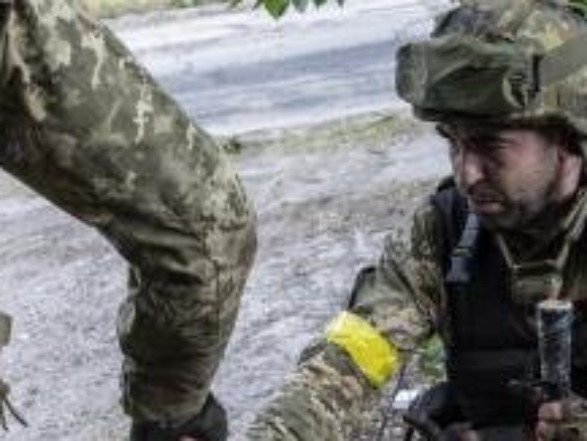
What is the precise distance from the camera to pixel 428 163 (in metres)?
8.73

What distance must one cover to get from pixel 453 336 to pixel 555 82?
2.01 feet

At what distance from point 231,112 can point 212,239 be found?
376 inches

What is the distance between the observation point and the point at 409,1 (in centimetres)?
1624

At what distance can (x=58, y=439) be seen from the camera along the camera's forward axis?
5.86 metres

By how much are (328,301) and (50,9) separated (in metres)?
4.58

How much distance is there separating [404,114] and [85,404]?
458 cm

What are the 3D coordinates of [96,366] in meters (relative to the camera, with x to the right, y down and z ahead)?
(-0.86, 0.64, 6.56)

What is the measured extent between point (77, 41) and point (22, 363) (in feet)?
15.6

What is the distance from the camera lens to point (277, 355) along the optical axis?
614cm

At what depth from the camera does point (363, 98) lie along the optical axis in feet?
37.8

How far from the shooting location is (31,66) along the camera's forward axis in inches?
84.6

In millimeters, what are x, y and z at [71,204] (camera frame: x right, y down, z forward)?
(-341, -24, 2335)

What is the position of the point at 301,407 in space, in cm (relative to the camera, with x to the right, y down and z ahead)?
(2, 38, 304)

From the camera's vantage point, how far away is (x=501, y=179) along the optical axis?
3.06 m

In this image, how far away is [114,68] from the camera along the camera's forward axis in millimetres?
2216

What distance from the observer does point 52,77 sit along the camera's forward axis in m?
2.16

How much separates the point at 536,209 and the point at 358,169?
5.84 metres
